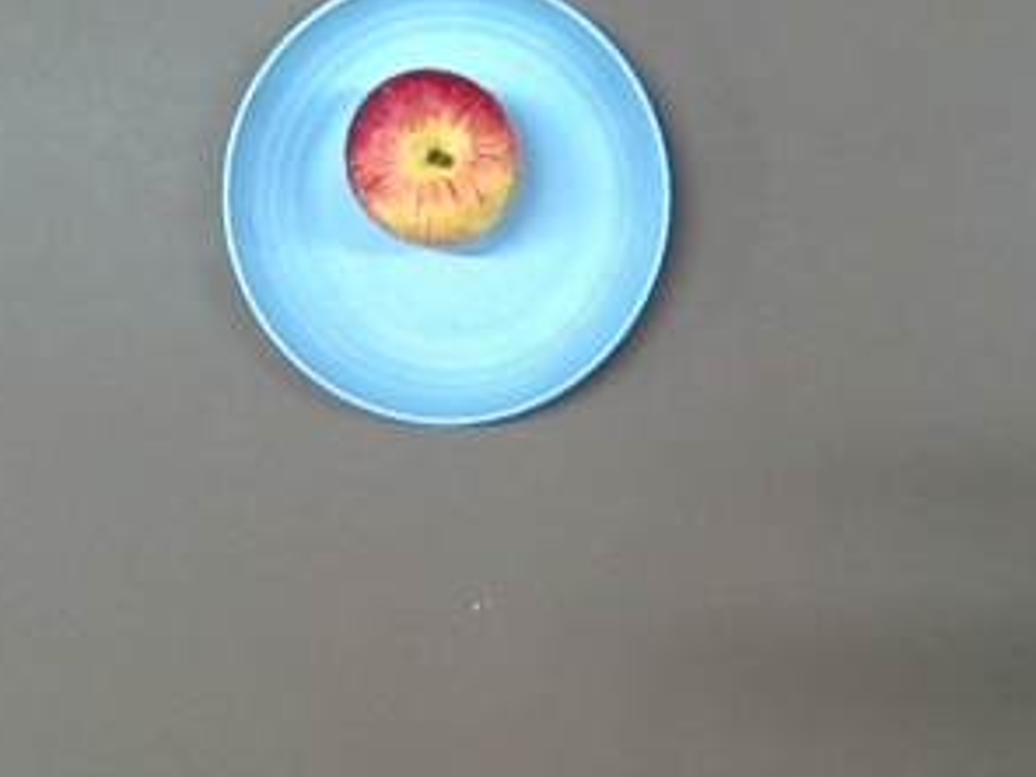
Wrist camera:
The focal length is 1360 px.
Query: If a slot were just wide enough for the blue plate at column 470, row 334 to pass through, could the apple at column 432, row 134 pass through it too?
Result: yes
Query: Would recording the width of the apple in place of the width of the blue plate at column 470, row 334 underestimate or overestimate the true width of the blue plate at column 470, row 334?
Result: underestimate
